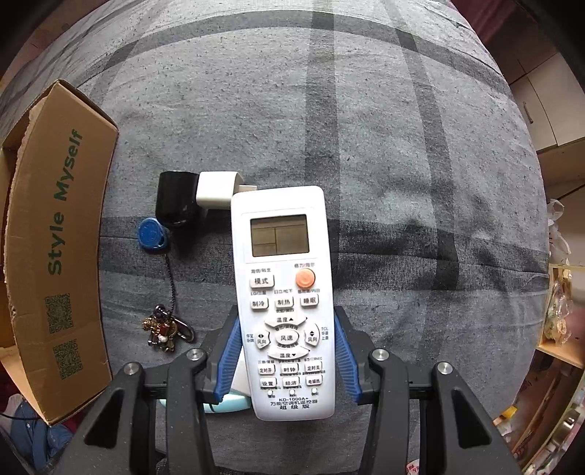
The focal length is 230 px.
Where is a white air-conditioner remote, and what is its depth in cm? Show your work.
Position in the image: (279, 226)
Edges: (238, 307), (332, 301)
Apparent size = √((332 − 238)² + (307 − 301)²) = 94 px
Real size ≈ 4.5 cm
Depth = focal length × real size ÷ apparent size = 230 × 4.5 ÷ 94 = 11.0 cm
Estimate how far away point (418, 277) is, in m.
0.165
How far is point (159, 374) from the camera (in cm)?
6.5
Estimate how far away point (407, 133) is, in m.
0.167
